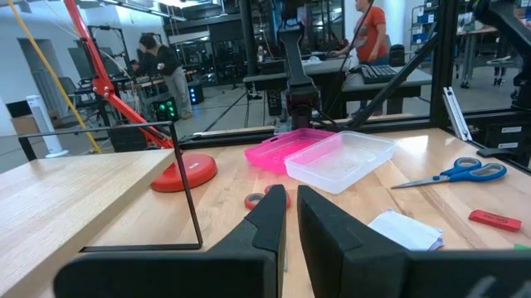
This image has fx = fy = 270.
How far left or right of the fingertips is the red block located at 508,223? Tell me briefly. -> 11.1 inches to the right or so.
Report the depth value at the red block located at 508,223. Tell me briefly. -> 12.8 inches or so.
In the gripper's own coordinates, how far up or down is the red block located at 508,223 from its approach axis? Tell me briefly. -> Move 5.5 inches down.
